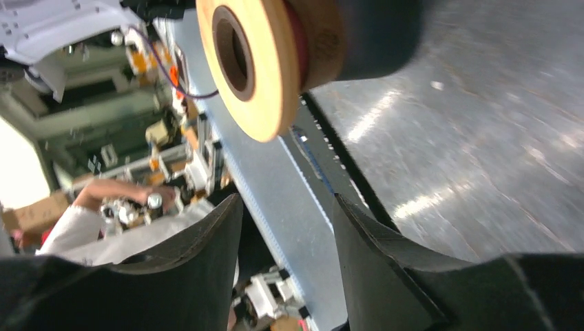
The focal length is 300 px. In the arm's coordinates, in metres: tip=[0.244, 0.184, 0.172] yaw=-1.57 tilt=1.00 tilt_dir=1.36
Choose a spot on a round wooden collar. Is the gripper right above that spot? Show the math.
Round wooden collar: pixel (246, 27)
Spot straight below the gripper: (474, 108)
Error right in the image: about -0.073 m
Error up in the image: about 0.063 m
Image right, in the arm's axes = (cos(yaw), sin(yaw)) = (cos(-1.57), sin(-1.57)) = (0.001, -1.000)
Image up, in the arm's axes = (-sin(yaw), cos(yaw)) = (1.000, 0.001)
Move = error right * image right + error up * image up = -0.073 * (0.001, -1.000) + 0.063 * (1.000, 0.001) = (0.063, 0.073) m
New position = tip + move = (0.244, 0.184) + (0.063, 0.073) = (0.307, 0.257) m
Distance to move = sqrt(0.063^2 + 0.073^2) = 0.096 m
Lined up (within 0.02 m)? 0.096 >= 0.02, so no
